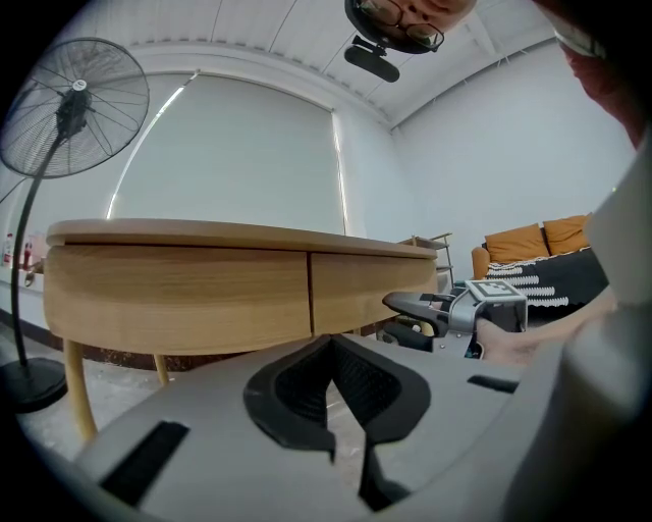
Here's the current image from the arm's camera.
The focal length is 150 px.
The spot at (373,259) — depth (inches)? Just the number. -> 10.5
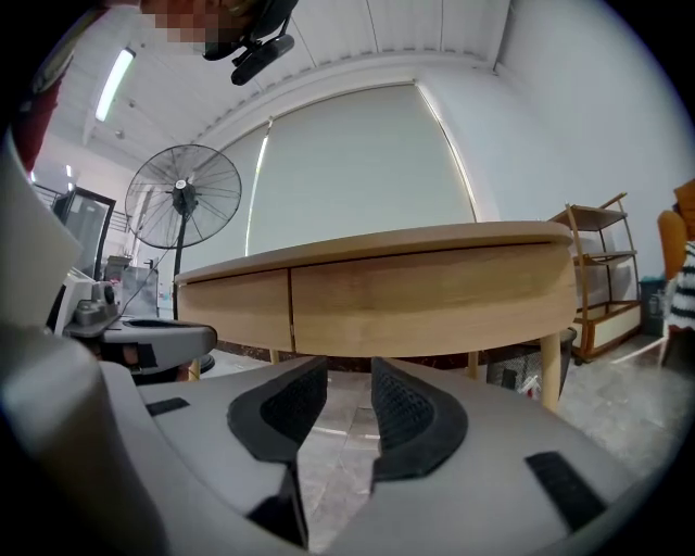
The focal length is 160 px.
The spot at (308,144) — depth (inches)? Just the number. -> 48.5
